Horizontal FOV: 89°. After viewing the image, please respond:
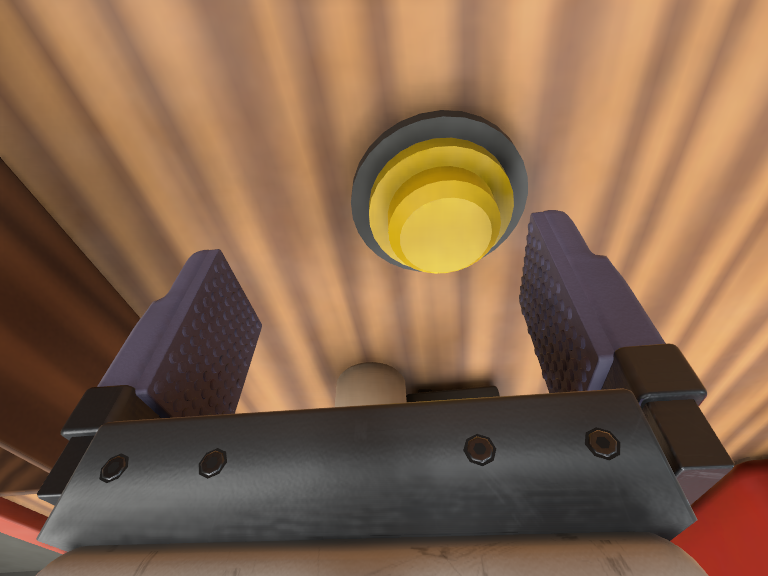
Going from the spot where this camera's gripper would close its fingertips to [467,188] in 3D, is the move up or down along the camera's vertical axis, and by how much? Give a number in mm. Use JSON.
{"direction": "up", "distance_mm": 28}

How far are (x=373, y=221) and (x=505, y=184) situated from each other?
0.049 meters

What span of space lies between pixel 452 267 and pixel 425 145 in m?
0.044

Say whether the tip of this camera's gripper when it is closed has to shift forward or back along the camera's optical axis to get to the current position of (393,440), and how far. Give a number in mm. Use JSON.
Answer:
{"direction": "back", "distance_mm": 69}

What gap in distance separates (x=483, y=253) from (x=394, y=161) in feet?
0.150

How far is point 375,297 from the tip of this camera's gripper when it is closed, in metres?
0.070

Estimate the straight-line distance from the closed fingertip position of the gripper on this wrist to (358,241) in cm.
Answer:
4.9

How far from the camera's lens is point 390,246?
15.6 cm

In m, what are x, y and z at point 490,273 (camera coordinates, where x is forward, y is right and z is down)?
(0.191, 0.052, -0.007)

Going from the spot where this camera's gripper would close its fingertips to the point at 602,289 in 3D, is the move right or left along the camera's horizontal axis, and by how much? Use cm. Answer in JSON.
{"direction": "right", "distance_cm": 5.1}

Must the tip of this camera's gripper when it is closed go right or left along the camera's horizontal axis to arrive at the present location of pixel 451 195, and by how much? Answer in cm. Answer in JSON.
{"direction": "right", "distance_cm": 2.4}

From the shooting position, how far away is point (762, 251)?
184 mm

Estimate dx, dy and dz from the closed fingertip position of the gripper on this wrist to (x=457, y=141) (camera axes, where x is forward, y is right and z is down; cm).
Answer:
(0.0, 2.7, -4.5)

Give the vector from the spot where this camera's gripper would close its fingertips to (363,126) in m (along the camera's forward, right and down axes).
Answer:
(0.010, -0.005, -0.054)

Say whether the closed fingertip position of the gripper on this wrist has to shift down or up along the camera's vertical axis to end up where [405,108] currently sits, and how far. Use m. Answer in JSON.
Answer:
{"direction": "up", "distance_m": 0.059}

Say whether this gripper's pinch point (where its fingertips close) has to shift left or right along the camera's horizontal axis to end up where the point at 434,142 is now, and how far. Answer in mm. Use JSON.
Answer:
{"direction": "right", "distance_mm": 19}

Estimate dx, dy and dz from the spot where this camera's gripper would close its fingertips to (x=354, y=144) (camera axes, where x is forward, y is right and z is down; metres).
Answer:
(0.014, -0.009, -0.050)

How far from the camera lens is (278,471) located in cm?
6.2

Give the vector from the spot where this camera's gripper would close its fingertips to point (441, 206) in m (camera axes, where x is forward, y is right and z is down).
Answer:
(-0.004, 0.021, -0.023)

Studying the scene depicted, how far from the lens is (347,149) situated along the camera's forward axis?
0.147 m
